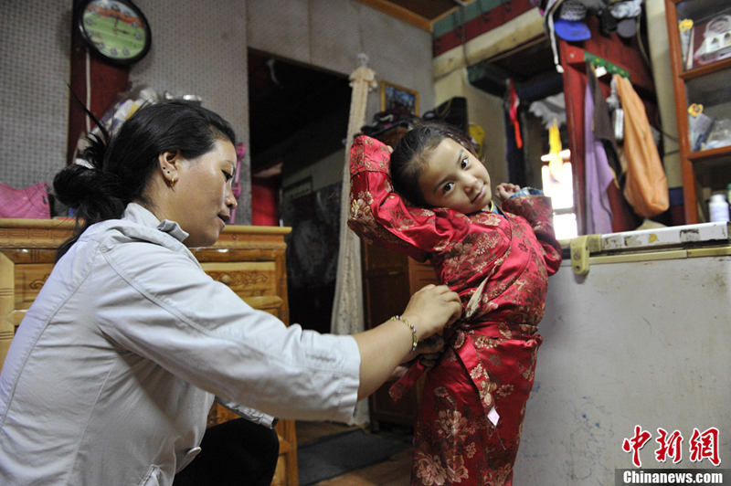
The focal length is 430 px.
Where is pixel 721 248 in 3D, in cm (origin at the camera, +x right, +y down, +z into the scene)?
(95, 2, 116)

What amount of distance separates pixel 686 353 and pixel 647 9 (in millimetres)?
2594

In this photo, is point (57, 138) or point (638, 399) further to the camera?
point (57, 138)

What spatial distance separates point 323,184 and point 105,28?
248 centimetres

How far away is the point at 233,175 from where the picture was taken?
37.8 inches

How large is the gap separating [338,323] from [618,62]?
2.46 metres

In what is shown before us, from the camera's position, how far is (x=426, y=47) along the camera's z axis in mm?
3818

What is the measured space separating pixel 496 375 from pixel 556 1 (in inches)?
92.9

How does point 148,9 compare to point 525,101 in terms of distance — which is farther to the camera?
point 525,101

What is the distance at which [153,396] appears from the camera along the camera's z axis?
742 millimetres

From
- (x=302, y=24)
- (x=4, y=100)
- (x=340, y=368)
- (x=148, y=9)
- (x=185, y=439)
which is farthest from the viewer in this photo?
(x=302, y=24)

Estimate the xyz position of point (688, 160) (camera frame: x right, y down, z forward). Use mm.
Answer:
(1731, -443, 2330)

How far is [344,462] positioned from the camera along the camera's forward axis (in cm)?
239

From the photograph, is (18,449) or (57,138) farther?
(57,138)

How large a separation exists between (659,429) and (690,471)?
0.12 m

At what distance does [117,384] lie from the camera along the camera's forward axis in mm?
695

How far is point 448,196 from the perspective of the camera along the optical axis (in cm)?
110

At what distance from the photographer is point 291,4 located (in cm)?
298

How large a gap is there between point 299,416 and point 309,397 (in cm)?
4

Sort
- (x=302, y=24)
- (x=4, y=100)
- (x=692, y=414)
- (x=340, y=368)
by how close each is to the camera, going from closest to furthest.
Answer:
(x=340, y=368)
(x=692, y=414)
(x=4, y=100)
(x=302, y=24)

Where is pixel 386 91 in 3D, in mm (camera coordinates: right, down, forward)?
(169, -1194, 3432)

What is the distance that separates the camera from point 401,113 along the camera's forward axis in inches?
115

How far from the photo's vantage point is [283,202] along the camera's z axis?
509cm
